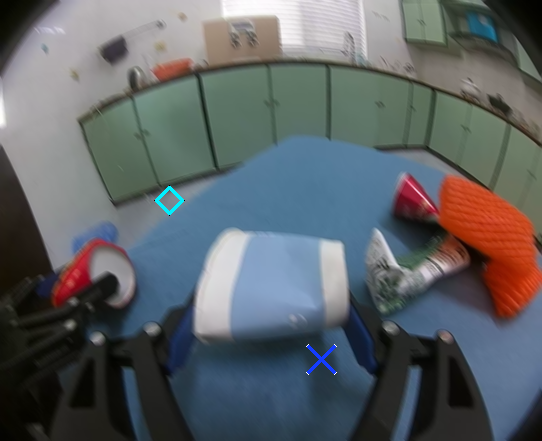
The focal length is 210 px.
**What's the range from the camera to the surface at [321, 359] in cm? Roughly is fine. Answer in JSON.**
{"value_cm": 12}

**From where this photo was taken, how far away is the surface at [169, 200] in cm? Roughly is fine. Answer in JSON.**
{"value_cm": 128}

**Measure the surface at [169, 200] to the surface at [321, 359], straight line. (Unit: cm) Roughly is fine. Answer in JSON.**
{"value_cm": 140}

